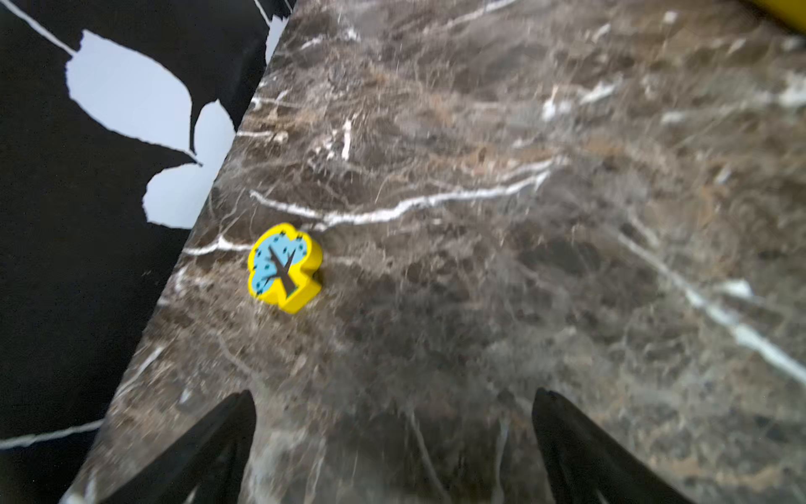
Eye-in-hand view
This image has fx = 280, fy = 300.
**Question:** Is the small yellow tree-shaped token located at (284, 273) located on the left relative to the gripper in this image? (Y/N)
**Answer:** Y

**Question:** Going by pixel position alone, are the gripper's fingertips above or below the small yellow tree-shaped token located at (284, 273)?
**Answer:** In the camera image, the gripper's fingertips are below the small yellow tree-shaped token located at (284, 273).

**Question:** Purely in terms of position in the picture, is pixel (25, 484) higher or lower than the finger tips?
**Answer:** Pixel (25, 484) is lower in the picture.

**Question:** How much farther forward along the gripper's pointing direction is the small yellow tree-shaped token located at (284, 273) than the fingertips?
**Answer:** The small yellow tree-shaped token located at (284, 273) is 9.0 centimetres ahead.

